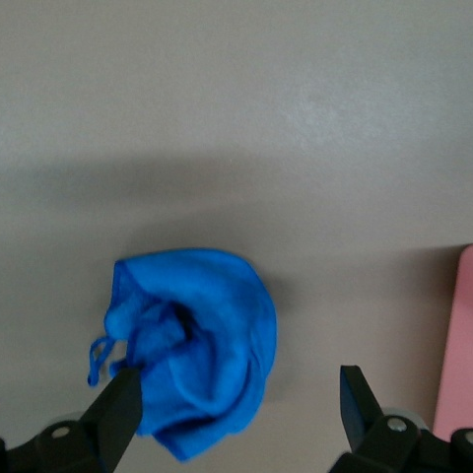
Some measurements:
Tool tip up/down in camera frame to the wad near 237,399: Down.
lateral move to align with the wad near 237,399: 0.7 cm left.
the wad near 237,399 along-axis distance ahead of gripper: 8.8 cm.
